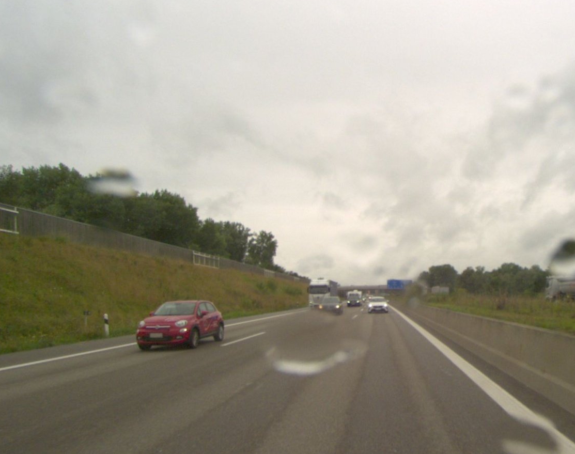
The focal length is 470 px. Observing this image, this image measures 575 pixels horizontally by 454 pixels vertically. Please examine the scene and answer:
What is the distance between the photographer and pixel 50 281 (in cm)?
3147

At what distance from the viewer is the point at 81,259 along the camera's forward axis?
37.9 metres

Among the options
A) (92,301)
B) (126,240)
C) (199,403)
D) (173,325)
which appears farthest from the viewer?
(126,240)

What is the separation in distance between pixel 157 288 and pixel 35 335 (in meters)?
18.6

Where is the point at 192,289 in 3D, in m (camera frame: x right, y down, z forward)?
(-8.95, 6.49, 49.87)

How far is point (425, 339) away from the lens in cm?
1585

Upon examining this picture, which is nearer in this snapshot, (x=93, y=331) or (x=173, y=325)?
(x=173, y=325)

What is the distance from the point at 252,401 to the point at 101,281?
30682mm

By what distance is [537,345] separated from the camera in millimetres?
6535

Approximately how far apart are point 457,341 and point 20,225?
111 feet

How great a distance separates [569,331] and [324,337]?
1206 cm

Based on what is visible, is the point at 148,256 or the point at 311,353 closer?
the point at 311,353

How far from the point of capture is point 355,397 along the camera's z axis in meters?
7.36

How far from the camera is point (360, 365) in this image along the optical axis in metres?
10.8

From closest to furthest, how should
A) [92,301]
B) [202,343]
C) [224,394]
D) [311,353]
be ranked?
[224,394]
[311,353]
[202,343]
[92,301]

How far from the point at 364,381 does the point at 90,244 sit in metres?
40.9

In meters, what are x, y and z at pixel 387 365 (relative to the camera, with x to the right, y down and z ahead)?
(2.37, 3.19, 10.38)

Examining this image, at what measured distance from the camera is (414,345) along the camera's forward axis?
14.5m

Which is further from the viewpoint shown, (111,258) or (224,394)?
(111,258)

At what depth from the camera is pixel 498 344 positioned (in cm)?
876

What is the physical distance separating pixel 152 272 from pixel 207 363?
34.9 meters

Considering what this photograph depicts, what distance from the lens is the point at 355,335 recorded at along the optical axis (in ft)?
60.9

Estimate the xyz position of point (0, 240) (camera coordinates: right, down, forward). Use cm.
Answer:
(-1658, 117, 3245)
